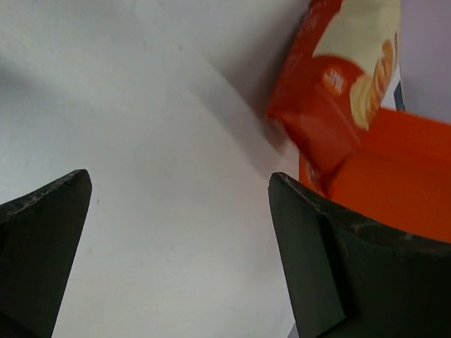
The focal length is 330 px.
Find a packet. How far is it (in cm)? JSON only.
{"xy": [342, 60], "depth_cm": 28.5}
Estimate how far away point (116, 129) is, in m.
0.244
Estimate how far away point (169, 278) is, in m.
0.348
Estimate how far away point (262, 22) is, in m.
0.322
